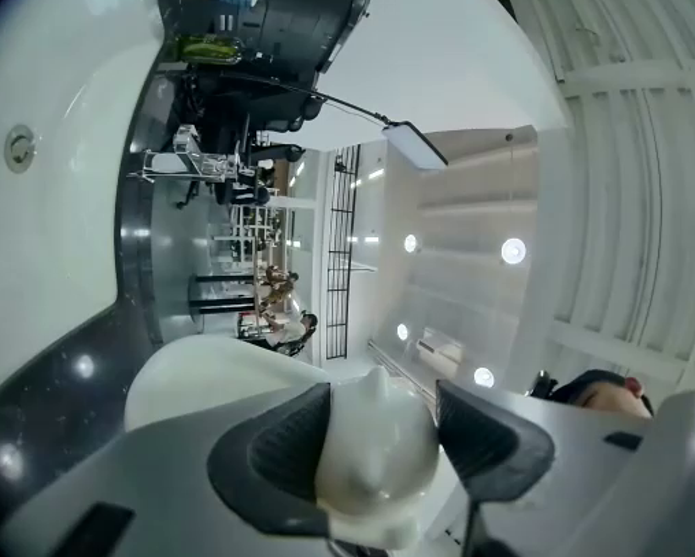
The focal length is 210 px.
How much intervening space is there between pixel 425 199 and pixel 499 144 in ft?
10.569

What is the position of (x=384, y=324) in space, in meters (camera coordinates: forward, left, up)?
(8.180, -1.478, -1.882)

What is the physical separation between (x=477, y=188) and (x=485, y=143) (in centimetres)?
145.4

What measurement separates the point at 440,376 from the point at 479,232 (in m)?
4.699

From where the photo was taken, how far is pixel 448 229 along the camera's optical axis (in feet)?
20.594

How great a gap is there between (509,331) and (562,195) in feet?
14.878

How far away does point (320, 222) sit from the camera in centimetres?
640.0

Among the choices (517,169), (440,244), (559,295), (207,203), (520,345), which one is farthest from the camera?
(440,244)

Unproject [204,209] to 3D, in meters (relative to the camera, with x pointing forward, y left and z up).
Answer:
(2.697, 2.076, 0.982)

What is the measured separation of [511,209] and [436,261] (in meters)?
2.947

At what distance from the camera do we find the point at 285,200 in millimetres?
5771

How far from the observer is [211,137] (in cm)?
112.5

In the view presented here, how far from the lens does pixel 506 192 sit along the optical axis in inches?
174.79

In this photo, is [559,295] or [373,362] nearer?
[559,295]

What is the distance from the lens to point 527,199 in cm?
391.0

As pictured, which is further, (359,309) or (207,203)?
(359,309)

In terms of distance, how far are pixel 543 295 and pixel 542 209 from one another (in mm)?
638

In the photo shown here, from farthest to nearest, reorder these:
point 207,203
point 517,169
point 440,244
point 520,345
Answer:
point 440,244
point 517,169
point 207,203
point 520,345

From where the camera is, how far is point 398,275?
7.831 metres

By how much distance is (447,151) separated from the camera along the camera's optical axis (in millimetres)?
5899

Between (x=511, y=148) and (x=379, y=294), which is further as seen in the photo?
(x=379, y=294)

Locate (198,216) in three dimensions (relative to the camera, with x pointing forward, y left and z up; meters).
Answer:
(2.426, 1.966, 0.800)

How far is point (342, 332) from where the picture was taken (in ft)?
24.309
